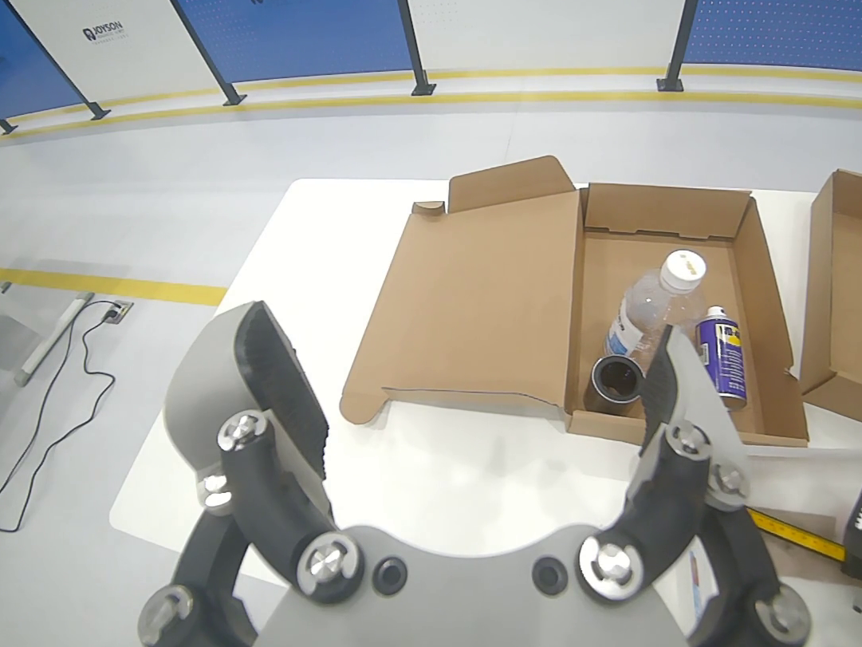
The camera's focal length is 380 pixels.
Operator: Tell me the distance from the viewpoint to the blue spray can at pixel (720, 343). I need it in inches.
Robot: 15.7 inches
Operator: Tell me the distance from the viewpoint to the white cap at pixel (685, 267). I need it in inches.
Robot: 11.5 inches
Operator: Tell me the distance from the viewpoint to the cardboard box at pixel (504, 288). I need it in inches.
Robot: 18.6 inches
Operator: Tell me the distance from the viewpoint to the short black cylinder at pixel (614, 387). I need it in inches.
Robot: 14.8 inches
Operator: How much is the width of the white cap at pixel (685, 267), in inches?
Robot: 1.1 inches
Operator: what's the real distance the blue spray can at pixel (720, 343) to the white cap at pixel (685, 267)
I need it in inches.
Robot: 6.3 inches
